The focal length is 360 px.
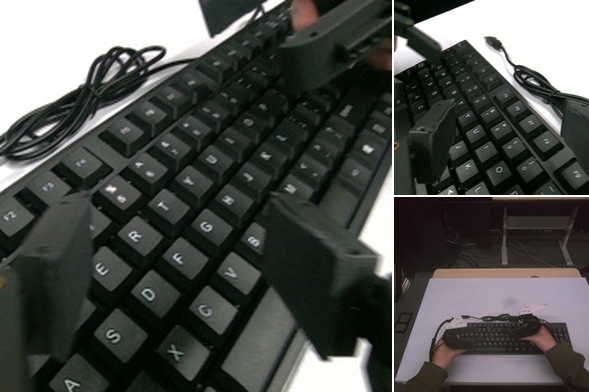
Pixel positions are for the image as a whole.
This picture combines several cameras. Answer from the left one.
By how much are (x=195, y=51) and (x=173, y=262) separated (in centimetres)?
18.0

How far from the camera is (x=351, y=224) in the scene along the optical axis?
0.584 feet

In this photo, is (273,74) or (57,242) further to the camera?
(273,74)

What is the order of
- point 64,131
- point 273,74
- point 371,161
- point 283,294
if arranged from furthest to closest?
point 273,74 → point 371,161 → point 64,131 → point 283,294

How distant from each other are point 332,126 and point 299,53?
66 millimetres

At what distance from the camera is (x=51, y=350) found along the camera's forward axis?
6.4 cm

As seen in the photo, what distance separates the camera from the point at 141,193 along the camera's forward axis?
0.503 feet

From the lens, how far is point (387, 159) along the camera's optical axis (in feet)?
0.707

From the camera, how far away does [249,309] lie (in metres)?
0.138

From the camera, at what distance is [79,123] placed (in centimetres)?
18.3

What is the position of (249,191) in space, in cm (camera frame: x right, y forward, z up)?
(2.4, 16.9, 0.2)

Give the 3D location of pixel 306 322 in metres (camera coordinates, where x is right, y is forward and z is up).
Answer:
(0.024, 0.083, -0.028)

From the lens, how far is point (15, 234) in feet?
0.401

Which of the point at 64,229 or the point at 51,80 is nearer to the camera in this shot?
the point at 64,229

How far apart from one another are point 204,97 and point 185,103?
0.75 inches

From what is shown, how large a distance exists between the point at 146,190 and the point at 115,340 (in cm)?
6.5

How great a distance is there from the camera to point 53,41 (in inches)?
9.23
